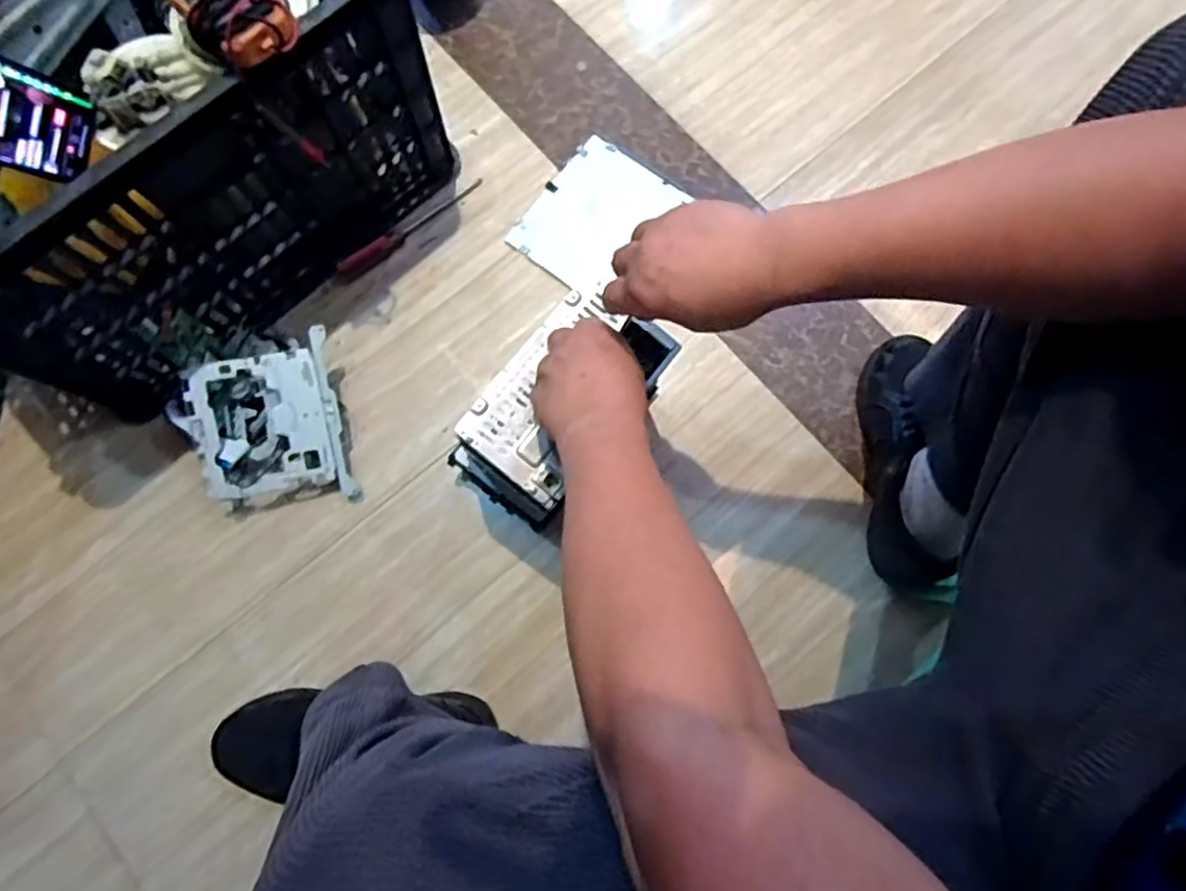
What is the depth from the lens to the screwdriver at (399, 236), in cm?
81.3
